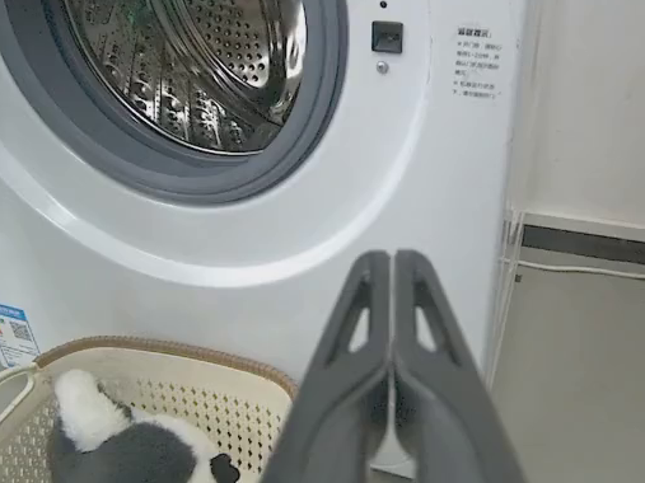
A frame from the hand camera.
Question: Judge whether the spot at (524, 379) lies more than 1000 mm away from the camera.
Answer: No

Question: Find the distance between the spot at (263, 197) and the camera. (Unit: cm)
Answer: Roughly 55.3 cm from the viewpoint.

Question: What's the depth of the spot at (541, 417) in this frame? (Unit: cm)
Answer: About 74.8 cm from the camera.

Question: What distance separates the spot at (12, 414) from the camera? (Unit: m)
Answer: It's 0.631 m away.

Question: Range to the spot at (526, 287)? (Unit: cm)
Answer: It's roughly 96.4 cm from the lens.

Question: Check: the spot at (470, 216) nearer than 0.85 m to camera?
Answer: Yes

